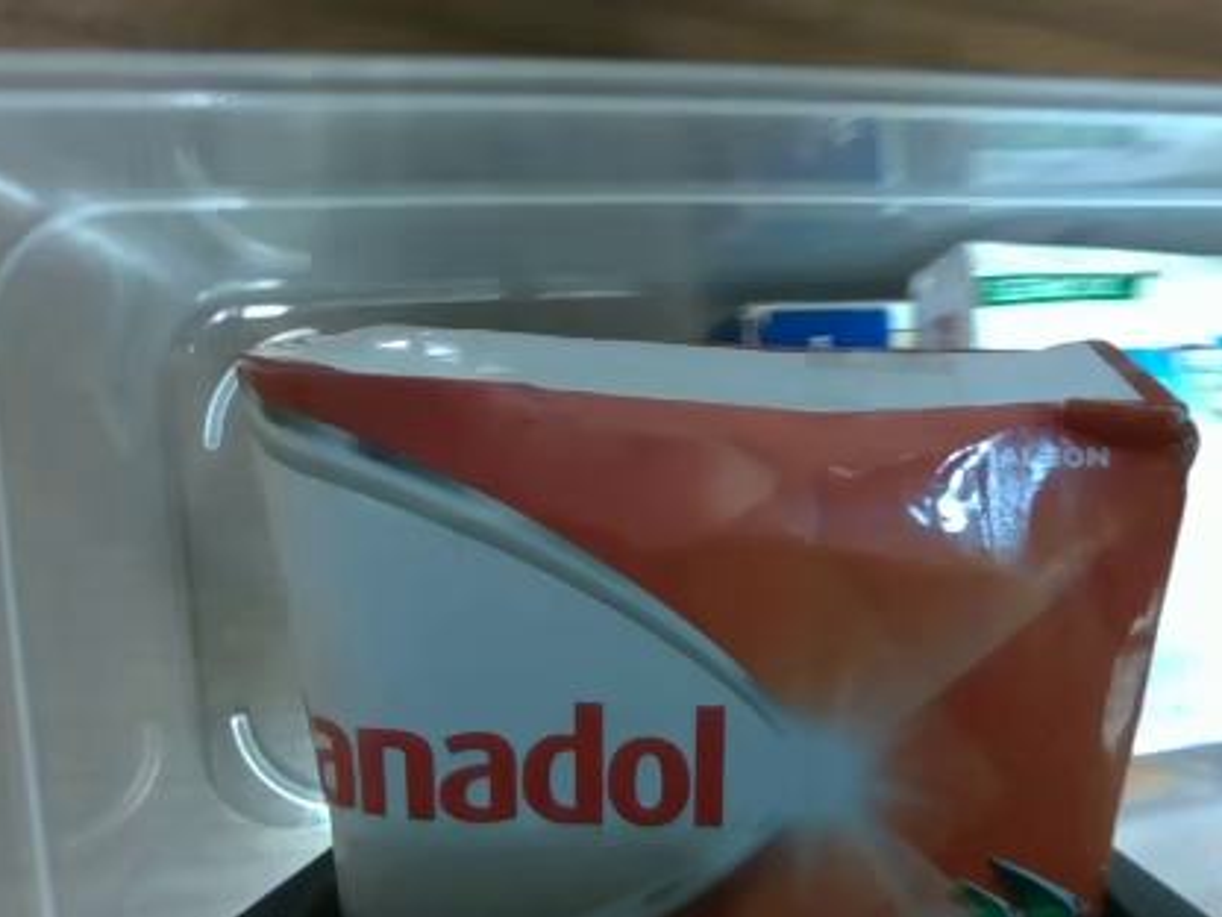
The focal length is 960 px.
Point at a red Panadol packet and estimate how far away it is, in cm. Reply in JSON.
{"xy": [729, 592], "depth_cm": 6.4}
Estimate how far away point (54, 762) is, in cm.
18.8
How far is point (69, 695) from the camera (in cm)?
18.8
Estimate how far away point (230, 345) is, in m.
0.190
